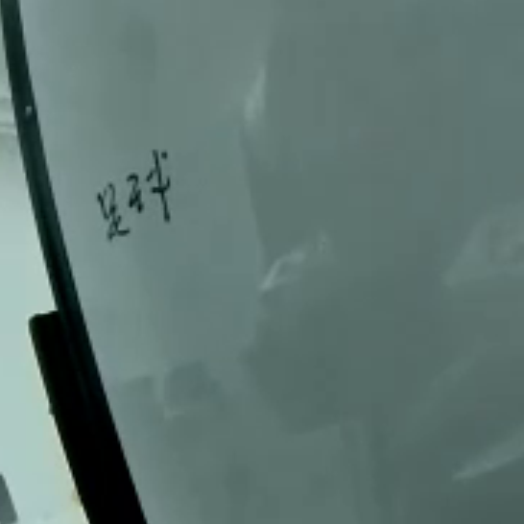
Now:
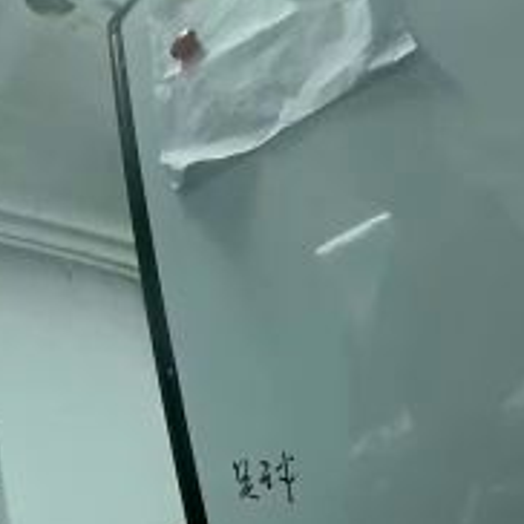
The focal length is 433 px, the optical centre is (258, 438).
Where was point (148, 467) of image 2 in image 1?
hidden
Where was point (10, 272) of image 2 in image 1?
out of view
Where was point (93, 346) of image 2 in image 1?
hidden
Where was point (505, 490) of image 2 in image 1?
[500, 114]
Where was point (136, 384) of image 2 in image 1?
hidden
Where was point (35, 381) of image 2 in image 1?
out of view
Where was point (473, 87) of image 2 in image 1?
out of view
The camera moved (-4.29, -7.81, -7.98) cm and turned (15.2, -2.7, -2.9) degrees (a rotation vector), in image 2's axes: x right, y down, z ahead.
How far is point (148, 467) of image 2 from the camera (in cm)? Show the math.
Same point in image 1: hidden, so can't triangulate
Estimated depth ≈ 255.4 cm
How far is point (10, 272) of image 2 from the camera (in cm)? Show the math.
Same point in image 1: out of view, so can't triangulate
Estimated depth ≈ 220.5 cm
